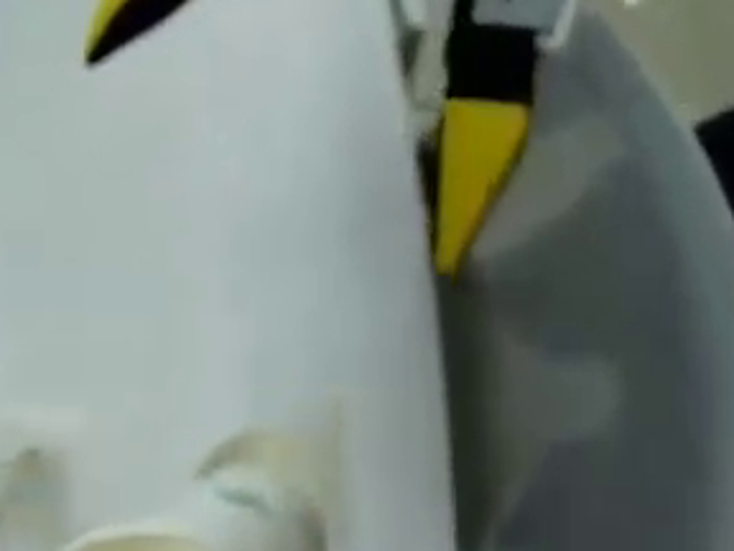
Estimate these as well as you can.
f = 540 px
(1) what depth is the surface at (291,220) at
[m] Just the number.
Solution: 0.370
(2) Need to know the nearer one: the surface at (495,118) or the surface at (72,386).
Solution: surface at (495,118)
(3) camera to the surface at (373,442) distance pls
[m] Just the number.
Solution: 0.343
